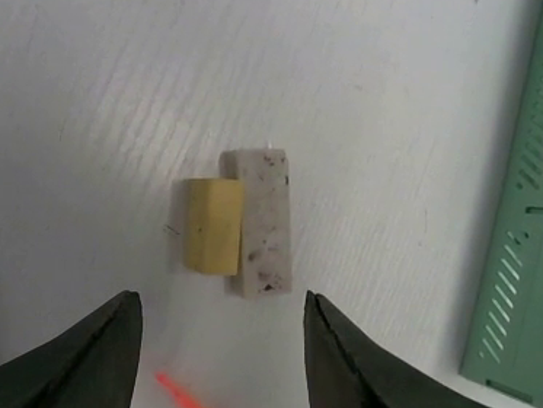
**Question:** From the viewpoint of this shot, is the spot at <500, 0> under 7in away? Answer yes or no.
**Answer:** No.

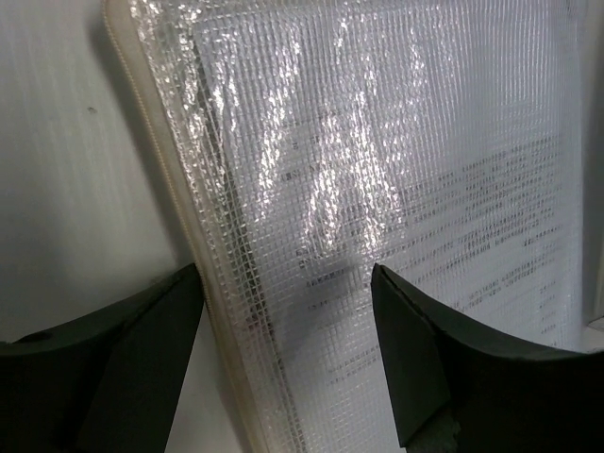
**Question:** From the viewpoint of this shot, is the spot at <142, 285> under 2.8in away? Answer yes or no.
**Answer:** No.

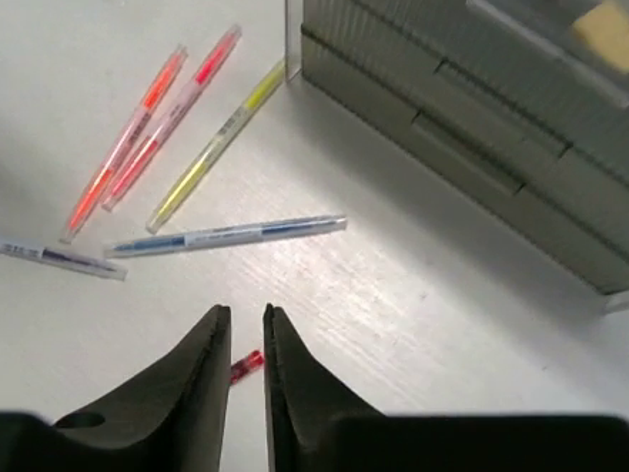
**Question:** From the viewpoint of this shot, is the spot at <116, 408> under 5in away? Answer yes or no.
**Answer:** Yes.

